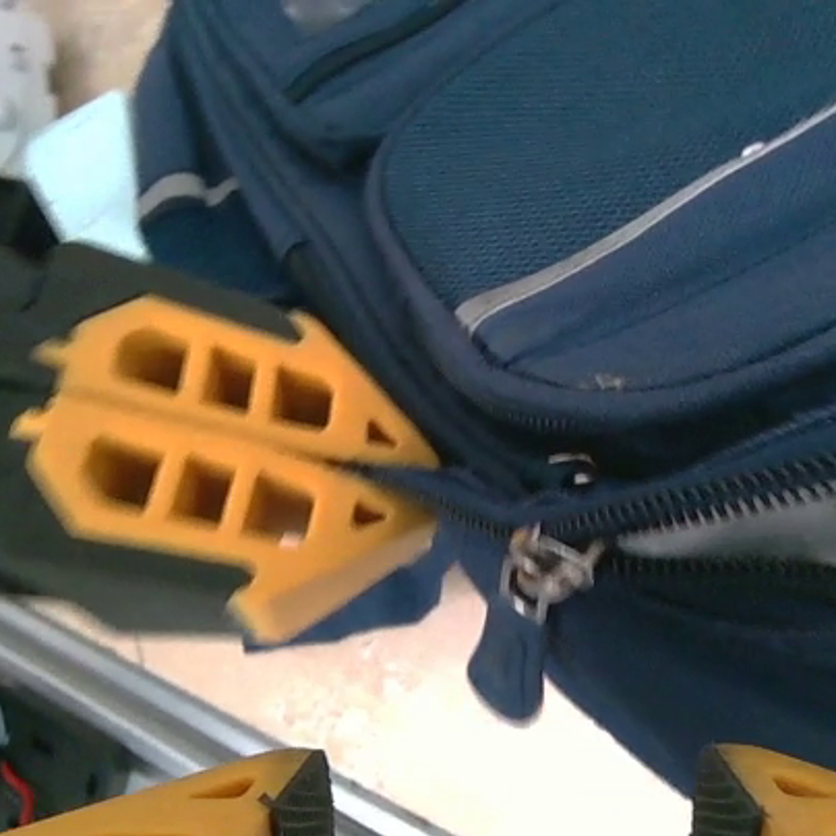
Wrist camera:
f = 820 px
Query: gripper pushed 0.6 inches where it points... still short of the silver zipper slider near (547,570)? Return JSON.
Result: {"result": true}
